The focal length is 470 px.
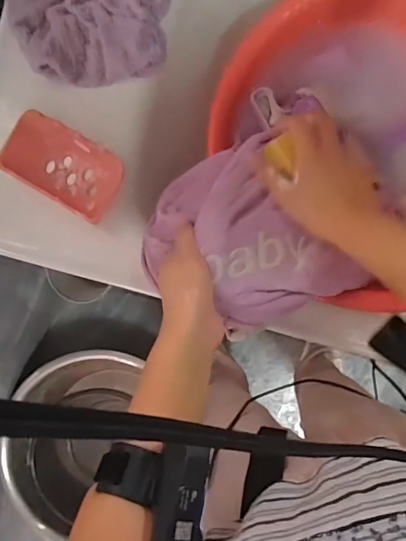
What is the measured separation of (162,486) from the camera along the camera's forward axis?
0.303m

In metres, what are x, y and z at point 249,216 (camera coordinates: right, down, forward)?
(0.043, -0.050, 0.434)

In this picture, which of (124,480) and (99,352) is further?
(99,352)

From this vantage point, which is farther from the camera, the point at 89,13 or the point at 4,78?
the point at 4,78

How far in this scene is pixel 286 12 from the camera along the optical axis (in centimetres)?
51.1

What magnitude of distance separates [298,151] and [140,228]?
7.58 inches

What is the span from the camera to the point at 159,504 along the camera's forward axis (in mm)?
300

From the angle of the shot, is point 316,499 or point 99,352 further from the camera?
point 99,352

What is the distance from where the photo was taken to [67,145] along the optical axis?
1.677 feet

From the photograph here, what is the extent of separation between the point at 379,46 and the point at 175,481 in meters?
0.503

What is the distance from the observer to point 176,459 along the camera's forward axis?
0.301m

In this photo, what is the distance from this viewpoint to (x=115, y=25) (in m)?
0.477

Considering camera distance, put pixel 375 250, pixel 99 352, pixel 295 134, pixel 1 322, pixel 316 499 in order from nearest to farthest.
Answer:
pixel 316 499, pixel 375 250, pixel 295 134, pixel 1 322, pixel 99 352

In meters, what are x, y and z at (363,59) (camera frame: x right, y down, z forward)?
(0.186, -0.245, 0.547)

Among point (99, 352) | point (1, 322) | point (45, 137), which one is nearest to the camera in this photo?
point (45, 137)

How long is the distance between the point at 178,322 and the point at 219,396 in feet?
1.418

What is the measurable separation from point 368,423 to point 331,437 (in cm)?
6.1

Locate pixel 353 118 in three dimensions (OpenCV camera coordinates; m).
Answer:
(0.190, -0.191, 0.592)

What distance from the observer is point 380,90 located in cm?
56.0

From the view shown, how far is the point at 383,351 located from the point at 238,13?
1.362 ft

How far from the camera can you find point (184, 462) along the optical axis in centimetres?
30.2

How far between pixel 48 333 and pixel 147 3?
111.8cm

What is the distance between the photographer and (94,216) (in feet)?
1.623
